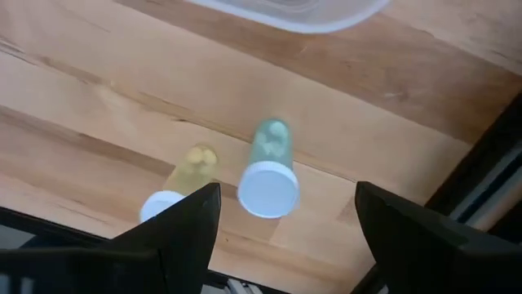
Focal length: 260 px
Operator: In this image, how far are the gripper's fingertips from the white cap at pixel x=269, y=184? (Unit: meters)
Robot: 0.010 meters
